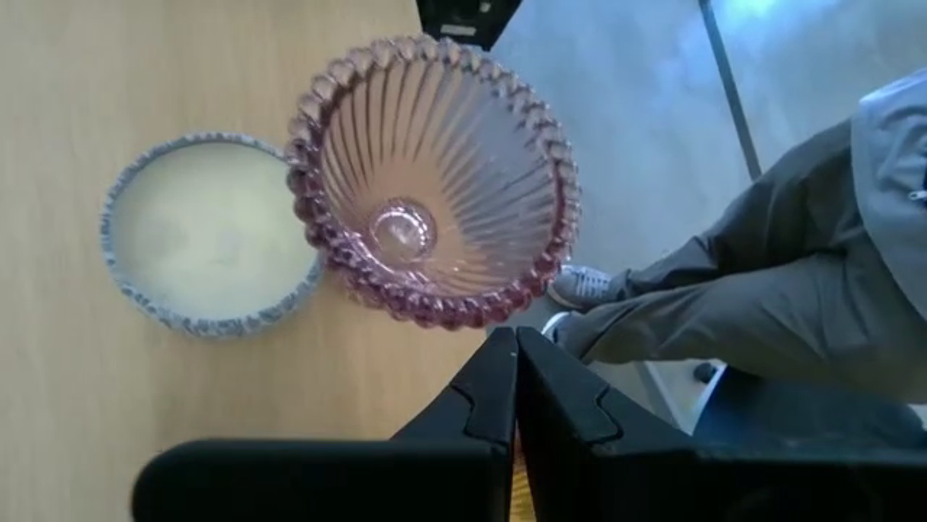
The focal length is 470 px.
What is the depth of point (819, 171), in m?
0.66
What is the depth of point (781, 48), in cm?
202.1
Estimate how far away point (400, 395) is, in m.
0.18
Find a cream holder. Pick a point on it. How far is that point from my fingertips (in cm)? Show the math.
Where the fingertips would meet: at (511, 348), depth ~ 11.0 cm
Cream holder: at (210, 231), depth ~ 14.9 cm
Ahead = object depth - fingertip depth = 14.9 - 11.0 = 3.9 cm
Right of the fingertips ~ -9.2 cm
Down from the fingertips ~ -3.0 cm
Total distance = sqrt(ahead**2 + right**2 + down**2) = sqrt(3.9**2 + (-9.2)**2 + (-3.0)**2) = 10.4 cm
